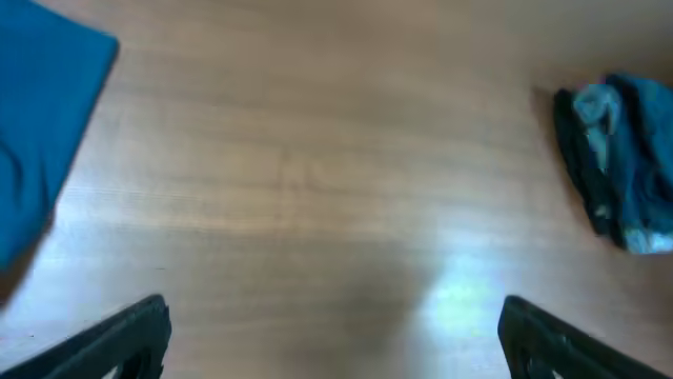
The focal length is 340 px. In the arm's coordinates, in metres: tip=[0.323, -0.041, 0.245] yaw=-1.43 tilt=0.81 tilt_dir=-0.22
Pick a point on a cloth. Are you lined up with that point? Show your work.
Cloth: at (57, 54)
Where the gripper would land, going straight down: (241, 296)
Gap right in the image ≈ -0.190 m
Gap up in the image ≈ 0.219 m
Image right, in the arm's axes = (cos(yaw), sin(yaw)) = (cos(-1.43), sin(-1.43)) = (0.140, -0.990)
Image up, in the arm's axes = (-sin(yaw), cos(yaw)) = (0.990, 0.140)
Move = gap right * image right + gap up * image up = -0.190 * (0.140, -0.990) + 0.219 * (0.990, 0.140) = (0.190, 0.219) m
New position = tip + move = (0.323, -0.041) + (0.190, 0.219) = (0.513, 0.178) m
Length of the move = sqrt(0.190^2 + 0.219^2) = 0.290 m
Lined up (within 0.02 m)? 0.290 >= 0.02, so no
